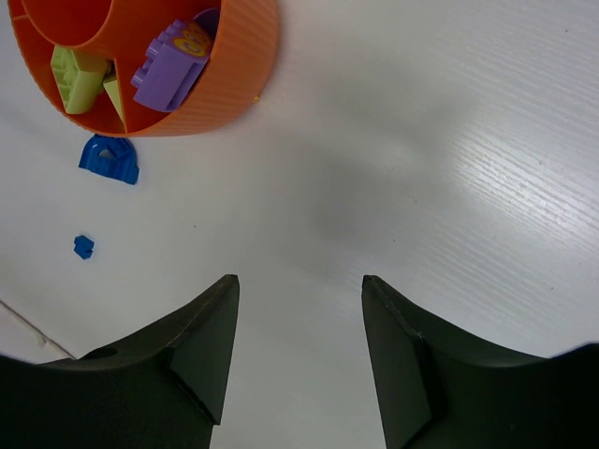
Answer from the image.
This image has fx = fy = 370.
Which way do you shift the gripper sideways to narrow the gap between it and the purple lego seen at (178, 56)?
Left
Keeping the camera still, which direction would the round orange tray seen at (115, 30) have to move to be centred left-to-right in the image? Answer left or right.
Right
If the gripper moves 5 cm forward, will its fingertips undershoot the round orange tray seen at (115, 30)? True or false?
True
Does forward motion of 5 cm put the gripper's fingertips on the far side of the point level with the purple lego seen at (178, 56)? True or false?
False
